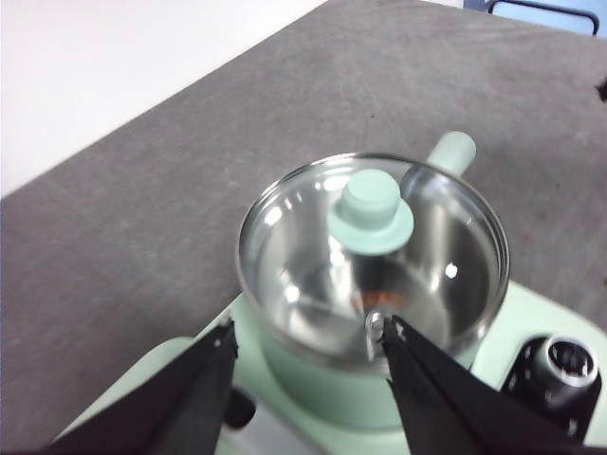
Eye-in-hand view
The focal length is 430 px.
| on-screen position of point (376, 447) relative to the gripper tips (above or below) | below |
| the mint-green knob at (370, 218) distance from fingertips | 4.5 inches |
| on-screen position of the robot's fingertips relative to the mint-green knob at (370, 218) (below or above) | below |
